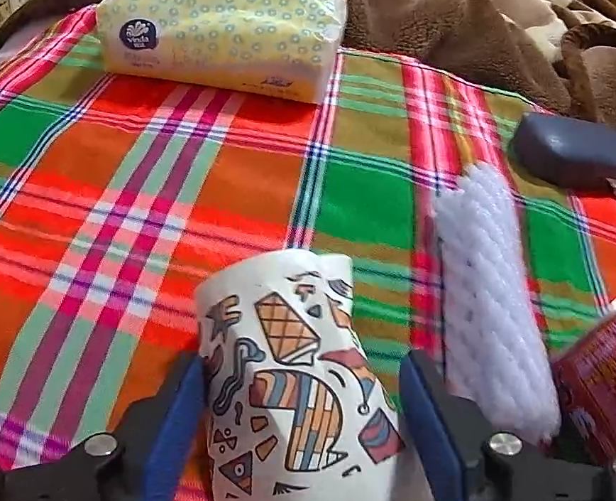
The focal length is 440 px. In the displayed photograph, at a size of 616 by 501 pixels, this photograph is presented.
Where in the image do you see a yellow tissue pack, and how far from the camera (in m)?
(226, 32), 0.207 m

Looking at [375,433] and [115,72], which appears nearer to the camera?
[375,433]

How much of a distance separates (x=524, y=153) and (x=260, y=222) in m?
0.170

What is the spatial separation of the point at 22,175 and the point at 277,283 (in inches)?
5.64

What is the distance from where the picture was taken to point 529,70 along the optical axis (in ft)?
1.309

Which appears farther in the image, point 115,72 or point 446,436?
point 115,72

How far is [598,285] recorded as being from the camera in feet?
0.633

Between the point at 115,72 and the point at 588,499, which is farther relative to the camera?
the point at 115,72

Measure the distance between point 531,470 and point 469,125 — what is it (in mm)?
231

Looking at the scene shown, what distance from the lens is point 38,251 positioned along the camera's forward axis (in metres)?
0.149

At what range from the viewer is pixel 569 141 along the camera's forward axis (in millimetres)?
232

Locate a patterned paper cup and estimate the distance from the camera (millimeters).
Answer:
[302,401], 99 millimeters

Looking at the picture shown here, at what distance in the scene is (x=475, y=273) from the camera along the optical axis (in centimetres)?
14.3

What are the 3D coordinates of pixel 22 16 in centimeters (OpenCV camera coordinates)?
(-29.6, -24.2, 33.3)

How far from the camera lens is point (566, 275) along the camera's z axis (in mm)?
192

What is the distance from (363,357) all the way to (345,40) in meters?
0.319

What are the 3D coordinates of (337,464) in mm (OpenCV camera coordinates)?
(7, 49, 92)

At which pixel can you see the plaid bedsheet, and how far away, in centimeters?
[26, 209], 16.0 centimeters

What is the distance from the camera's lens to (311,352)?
0.106m

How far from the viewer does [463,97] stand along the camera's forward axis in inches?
10.85
